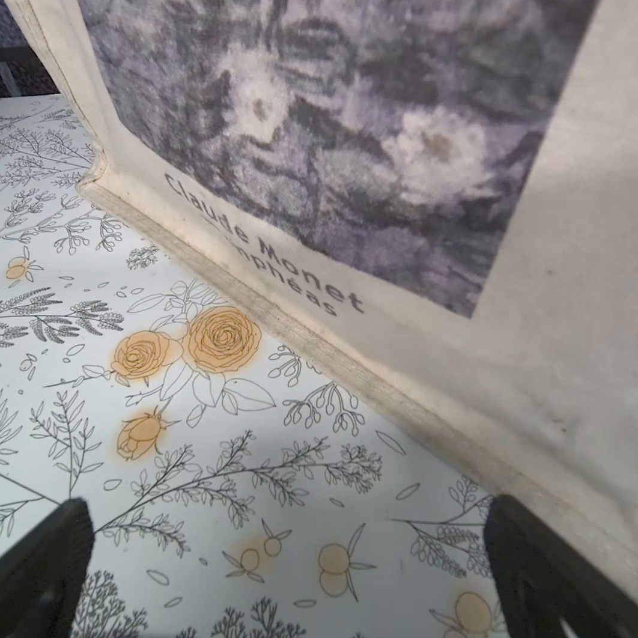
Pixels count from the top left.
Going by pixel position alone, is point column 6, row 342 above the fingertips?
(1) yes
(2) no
1
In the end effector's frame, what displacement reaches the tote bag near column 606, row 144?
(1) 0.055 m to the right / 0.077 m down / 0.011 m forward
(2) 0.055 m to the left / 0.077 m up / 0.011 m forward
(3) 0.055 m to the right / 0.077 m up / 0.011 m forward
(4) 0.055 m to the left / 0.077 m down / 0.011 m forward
3
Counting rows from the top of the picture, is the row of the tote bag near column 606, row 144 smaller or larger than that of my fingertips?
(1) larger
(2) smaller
2
